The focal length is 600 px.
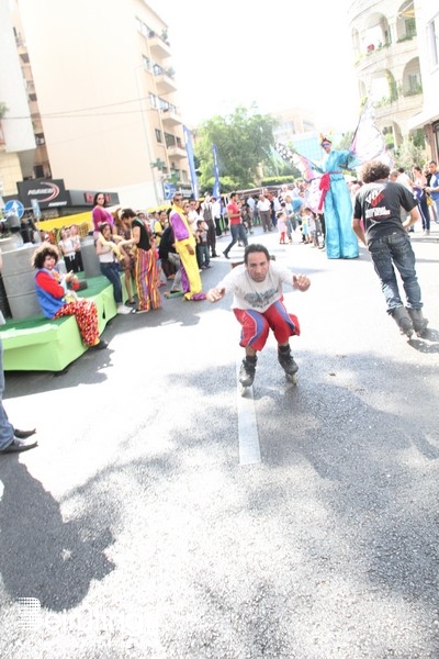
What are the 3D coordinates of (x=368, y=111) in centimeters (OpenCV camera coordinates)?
(318, -466, 1293)

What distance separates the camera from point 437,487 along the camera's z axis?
322 centimetres

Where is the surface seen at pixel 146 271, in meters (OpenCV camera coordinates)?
(-1.30, -1.03, 10.80)

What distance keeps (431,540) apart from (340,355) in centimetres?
328

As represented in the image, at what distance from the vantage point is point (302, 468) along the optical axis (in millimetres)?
3695

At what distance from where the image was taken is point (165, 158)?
5419cm

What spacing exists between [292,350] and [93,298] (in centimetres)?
413

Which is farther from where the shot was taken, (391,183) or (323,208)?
(323,208)

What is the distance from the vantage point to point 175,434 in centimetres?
465

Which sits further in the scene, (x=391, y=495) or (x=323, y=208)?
(x=323, y=208)

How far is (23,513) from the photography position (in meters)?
3.84

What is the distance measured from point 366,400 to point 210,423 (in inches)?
48.1

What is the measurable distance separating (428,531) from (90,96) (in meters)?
51.5

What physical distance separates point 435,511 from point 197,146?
242 ft

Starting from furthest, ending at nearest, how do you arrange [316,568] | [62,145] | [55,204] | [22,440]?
[62,145] → [55,204] → [22,440] → [316,568]

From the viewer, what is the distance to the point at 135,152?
49438mm

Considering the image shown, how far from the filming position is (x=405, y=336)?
20.2ft

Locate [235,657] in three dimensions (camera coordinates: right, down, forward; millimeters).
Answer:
(59, 1221, 2252)

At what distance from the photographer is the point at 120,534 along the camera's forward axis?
10.9 ft

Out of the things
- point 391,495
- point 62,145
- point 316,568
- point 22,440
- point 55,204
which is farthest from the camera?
point 62,145

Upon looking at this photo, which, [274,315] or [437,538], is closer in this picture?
[437,538]

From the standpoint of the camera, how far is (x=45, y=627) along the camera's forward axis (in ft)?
8.70

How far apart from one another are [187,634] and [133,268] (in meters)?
9.97
